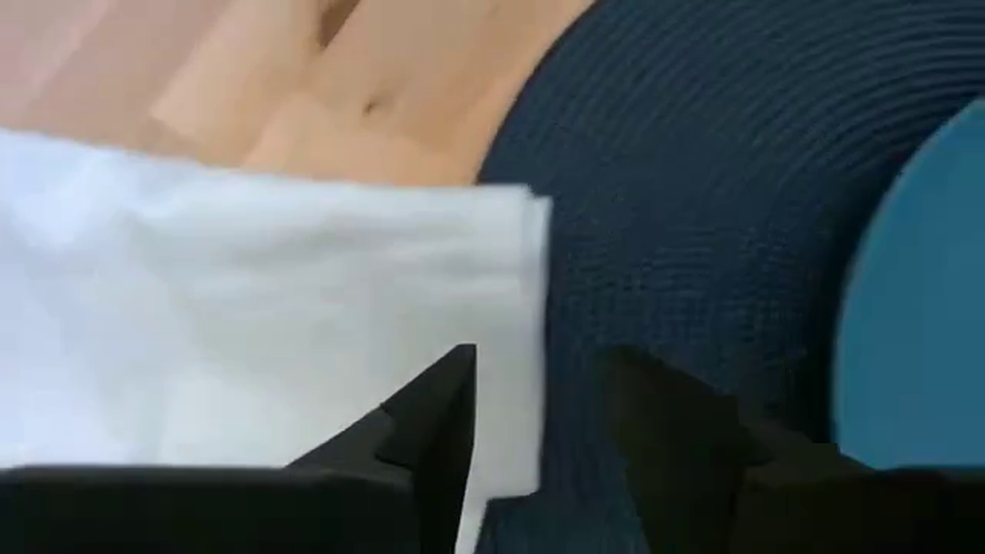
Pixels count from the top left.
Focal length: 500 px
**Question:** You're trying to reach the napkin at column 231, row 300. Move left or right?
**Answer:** Left

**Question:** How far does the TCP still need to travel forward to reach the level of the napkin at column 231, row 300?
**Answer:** Around 0.066 m

